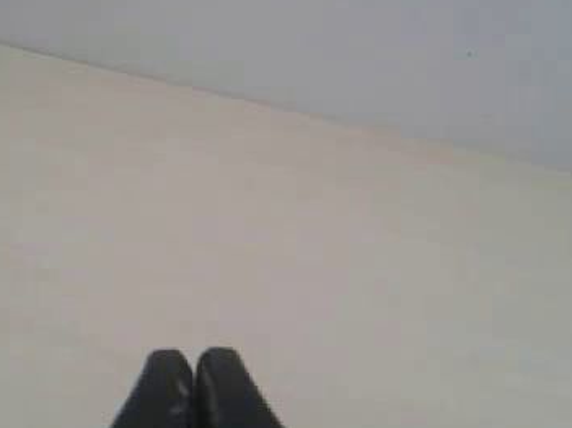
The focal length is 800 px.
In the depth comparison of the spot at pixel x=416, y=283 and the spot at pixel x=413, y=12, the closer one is the spot at pixel x=416, y=283.
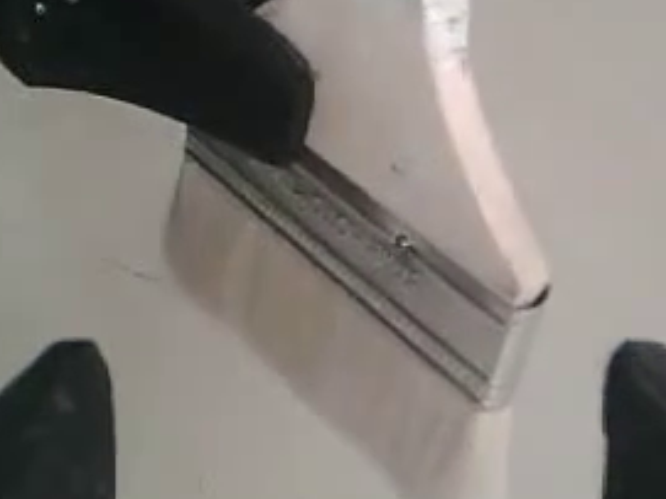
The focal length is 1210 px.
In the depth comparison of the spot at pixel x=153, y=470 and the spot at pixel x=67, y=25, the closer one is the spot at pixel x=67, y=25.
